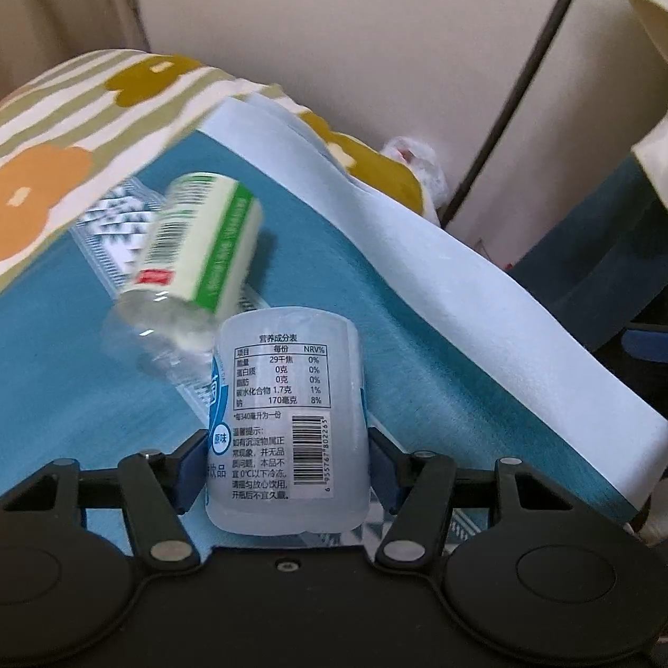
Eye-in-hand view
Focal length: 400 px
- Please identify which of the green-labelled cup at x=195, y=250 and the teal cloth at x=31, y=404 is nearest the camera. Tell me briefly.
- Should be the green-labelled cup.
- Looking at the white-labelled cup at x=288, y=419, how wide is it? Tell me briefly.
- Roughly 2 inches.
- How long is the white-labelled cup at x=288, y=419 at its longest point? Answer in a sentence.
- I make the white-labelled cup at x=288, y=419 about 3 inches.
